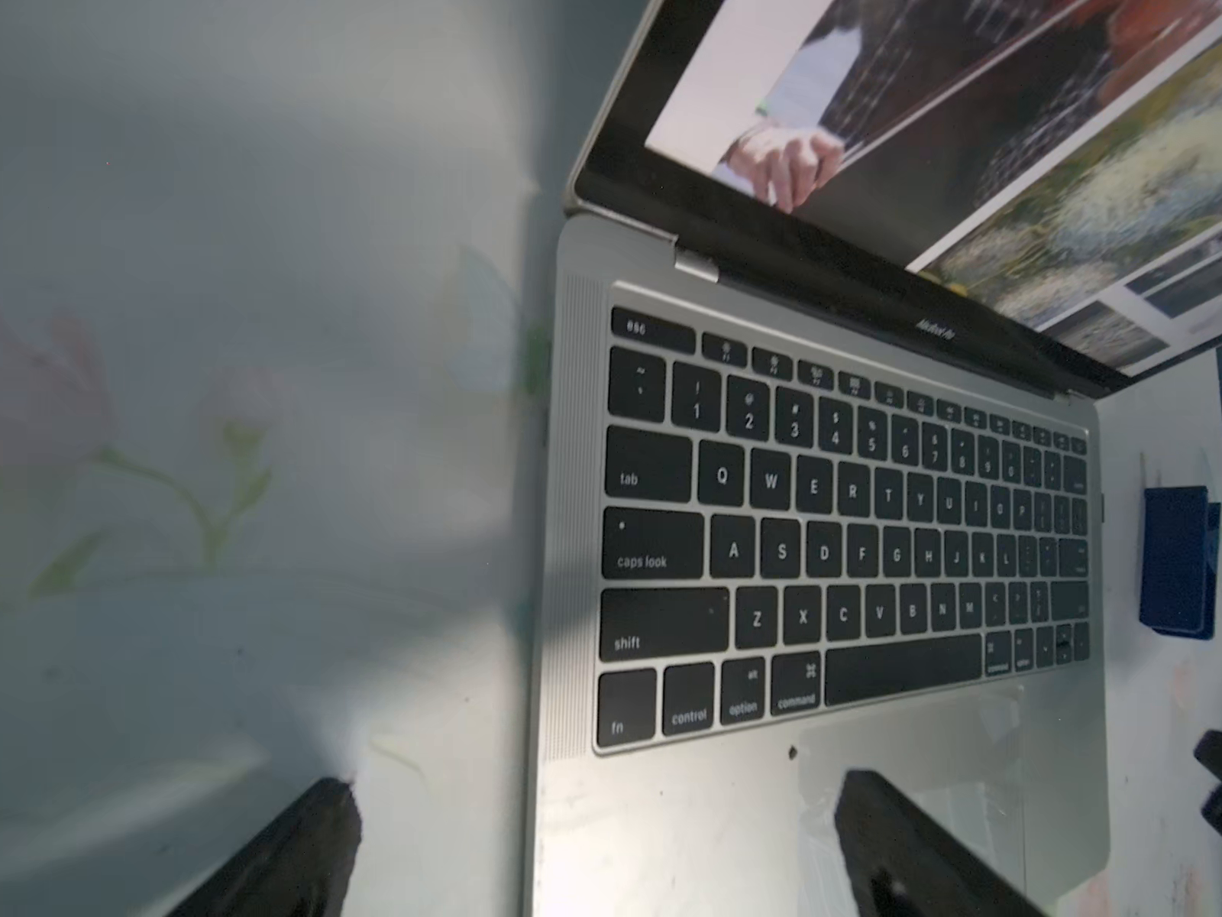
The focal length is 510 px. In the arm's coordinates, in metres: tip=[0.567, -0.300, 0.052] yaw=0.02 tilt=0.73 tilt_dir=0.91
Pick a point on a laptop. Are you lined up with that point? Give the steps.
Laptop: pixel (906, 231)
Where the gripper would land if it went straight down: (544, 737)
Gap right in the picture ~ 0.091 m
Gap up in the picture ~ 0.120 m
Picture right, in the arm's axes = (cos(yaw), sin(yaw)) = (cos(0.02), sin(0.02)) = (1.000, 0.020)
Picture up, in the arm's axes = (-sin(yaw), cos(yaw)) = (-0.020, 1.000)
Move = gap right * picture right + gap up * picture up = 0.091 * (1.000, 0.020) + 0.120 * (-0.020, 1.000) = (0.089, 0.122) m
Target = tip + move = (0.567, -0.300) + (0.089, 0.122) = (0.656, -0.178) m
Distance to move = sqrt(0.089**2 + 0.122**2) = 0.151 m
Lined up (within 0.02 m)? 0.151 >= 0.02, so no
